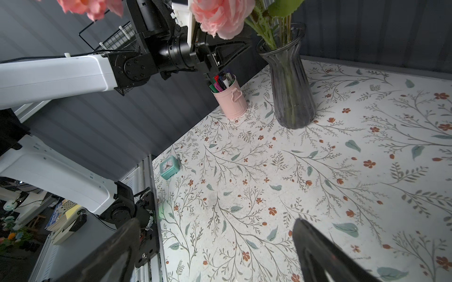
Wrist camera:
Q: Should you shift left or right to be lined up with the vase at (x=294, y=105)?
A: right
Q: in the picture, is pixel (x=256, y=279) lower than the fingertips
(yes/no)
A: yes
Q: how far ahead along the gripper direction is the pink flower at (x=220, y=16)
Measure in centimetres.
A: 15.0 centimetres
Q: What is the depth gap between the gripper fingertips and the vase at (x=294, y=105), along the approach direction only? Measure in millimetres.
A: 314 millimetres
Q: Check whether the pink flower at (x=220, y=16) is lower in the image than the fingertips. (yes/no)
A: no
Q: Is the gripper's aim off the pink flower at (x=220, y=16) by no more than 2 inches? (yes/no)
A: no
